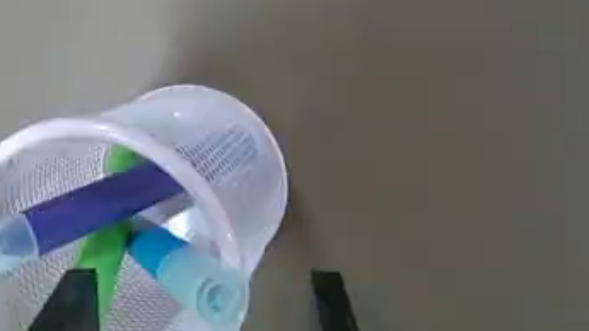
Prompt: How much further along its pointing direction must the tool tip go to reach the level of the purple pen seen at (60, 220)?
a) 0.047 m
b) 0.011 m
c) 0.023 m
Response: a

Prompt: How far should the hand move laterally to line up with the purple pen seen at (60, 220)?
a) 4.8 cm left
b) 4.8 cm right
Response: a

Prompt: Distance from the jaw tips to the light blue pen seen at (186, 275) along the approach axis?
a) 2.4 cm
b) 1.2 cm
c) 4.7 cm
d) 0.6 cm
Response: a

